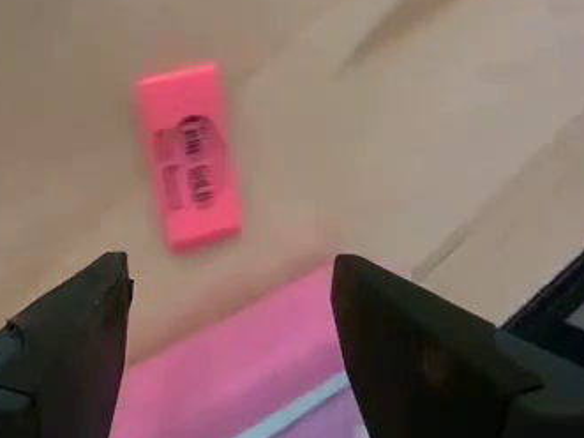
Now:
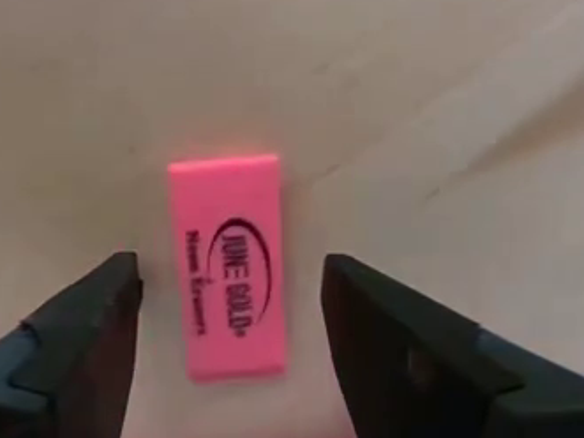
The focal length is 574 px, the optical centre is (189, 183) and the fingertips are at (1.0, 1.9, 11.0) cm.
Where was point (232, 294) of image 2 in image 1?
[194, 175]
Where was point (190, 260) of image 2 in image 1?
[159, 154]
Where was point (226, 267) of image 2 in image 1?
[188, 154]
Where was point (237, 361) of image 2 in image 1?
[203, 227]
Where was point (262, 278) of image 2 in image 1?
[217, 159]
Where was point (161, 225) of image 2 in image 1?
[133, 129]
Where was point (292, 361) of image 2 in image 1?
[246, 223]
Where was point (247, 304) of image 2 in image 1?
[207, 181]
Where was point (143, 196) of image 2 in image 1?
[116, 110]
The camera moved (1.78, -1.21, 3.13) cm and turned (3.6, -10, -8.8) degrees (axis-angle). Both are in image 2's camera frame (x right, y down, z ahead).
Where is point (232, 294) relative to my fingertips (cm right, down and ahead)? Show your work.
Match in image 1: (194, 175)
Lens distortion: small
With the camera's turn undone = (194, 175) rotated by (-3.6, 10, 8.8) degrees = (293, 220)
Shift in y = 220 - 294 = -74 px
Pixels from centre = 220 - 183 = 37 px
Depth = (focal length * move down - pixels from centre * move ahead) / shift = (574 * (-1.21) - 37 * 3.13) / (-74) = (-694.54 - 115.81) / (-74) = -810.35 / (-74) = 11.0 cm
Right of the camera = (x - centre x) * depth / focal length = (232 - 189) * 11.0 / 574 = 0.8 cm
Down from the camera = (y - centre y) * depth / focal length = (294 - 183) * 11.0 / 574 = 2.1 cm
Offset = (right, down, depth) - fingertips = (0.8, 2.1, 11.0) - (1.0, 1.9, 11.0) = (-0.2, 0.2, 0.0) cm
Would the fingertips close on that exact spot? yes
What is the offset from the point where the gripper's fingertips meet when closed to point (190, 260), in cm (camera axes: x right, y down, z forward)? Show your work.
Match in image 1: (159, 154)
Lens distortion: small
With the camera's turn undone = (159, 154) rotated by (-3.6, 10, 8.8) degrees = (261, 193)
Shift in x = 261 - 190 = 71 px
Pixels from centre = 261 - 189 = 72 px
Depth = (focal length * move right - pixels from centre * move ahead) / shift = (574 * 1.78 - 72 * 3.13) / 71 = (1021.72 - 225.36) / 71 = 796.36 / 71 = 11.2 cm
Right of the camera = (x - centre x) * depth / focal length = (190 - 189) * 11.2 / 574 = 0.0 cm
Down from the camera = (y - centre y) * depth / focal length = (260 - 183) * 11.2 / 574 = 1.5 cm
Offset = (right, down, depth) - fingertips = (0.0, 1.5, 11.2) - (1.0, 1.9, 11.0) = (-1.0, -0.4, 0.2) cm
Would the fingertips close on that exact spot? yes
